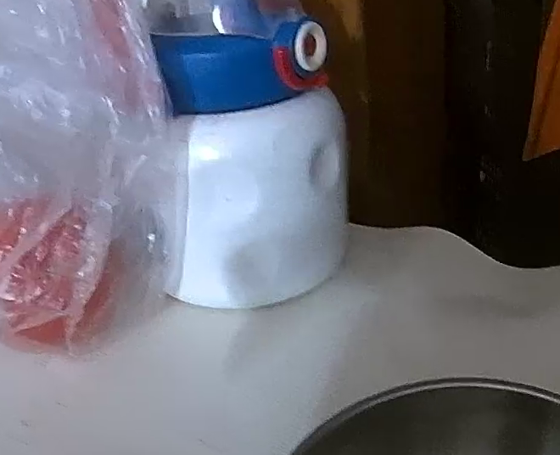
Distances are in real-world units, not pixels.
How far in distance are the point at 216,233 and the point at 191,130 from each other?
50 millimetres

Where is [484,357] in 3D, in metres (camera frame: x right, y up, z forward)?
(0.093, -0.055, 0.272)

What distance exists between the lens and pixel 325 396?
25.9cm

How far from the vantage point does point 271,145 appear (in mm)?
272

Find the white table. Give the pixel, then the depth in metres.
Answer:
[108,434], 0.246 metres

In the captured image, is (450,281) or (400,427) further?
(450,281)

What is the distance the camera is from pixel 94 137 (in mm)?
237

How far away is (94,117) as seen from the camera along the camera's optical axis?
23.3 centimetres

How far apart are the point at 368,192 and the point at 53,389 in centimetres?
22.7

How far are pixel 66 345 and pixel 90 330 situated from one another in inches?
0.51

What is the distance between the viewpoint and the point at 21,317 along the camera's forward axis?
0.855 feet

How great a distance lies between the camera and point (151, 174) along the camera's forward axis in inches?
10.24

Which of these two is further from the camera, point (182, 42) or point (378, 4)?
point (378, 4)

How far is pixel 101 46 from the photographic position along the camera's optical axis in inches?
9.07

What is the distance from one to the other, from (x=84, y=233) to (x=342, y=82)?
18.9cm

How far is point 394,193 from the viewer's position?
1.492ft

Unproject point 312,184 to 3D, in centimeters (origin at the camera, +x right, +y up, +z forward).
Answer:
(1.5, 2.0, 29.1)

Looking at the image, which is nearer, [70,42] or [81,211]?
[70,42]
